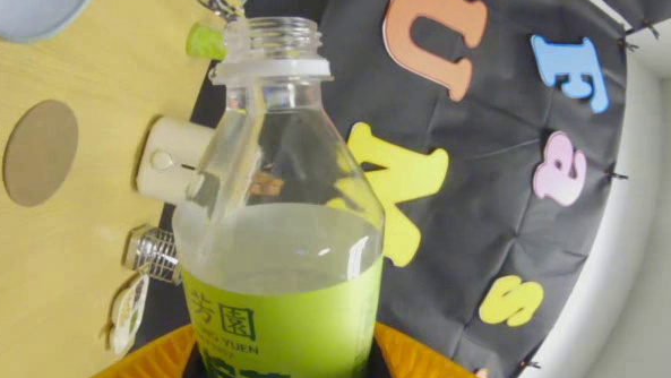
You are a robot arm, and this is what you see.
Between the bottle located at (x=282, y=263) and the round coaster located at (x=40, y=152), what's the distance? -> About 36.2 centimetres.
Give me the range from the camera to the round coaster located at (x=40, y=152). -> About 28.9 centimetres.
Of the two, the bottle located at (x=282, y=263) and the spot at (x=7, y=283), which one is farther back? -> The spot at (x=7, y=283).
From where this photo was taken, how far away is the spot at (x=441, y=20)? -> About 81.9 centimetres.
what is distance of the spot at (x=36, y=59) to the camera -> About 22.8 centimetres.
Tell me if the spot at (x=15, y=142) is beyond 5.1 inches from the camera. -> Yes.
